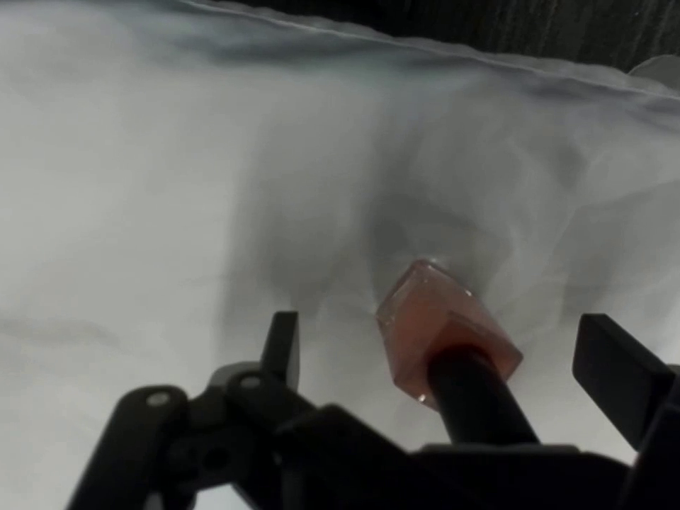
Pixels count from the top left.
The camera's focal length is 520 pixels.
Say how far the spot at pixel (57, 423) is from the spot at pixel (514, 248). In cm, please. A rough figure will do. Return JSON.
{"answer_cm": 17}
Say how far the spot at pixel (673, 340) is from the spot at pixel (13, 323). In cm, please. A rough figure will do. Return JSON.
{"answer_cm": 23}
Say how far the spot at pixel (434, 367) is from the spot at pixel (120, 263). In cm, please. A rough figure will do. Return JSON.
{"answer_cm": 11}
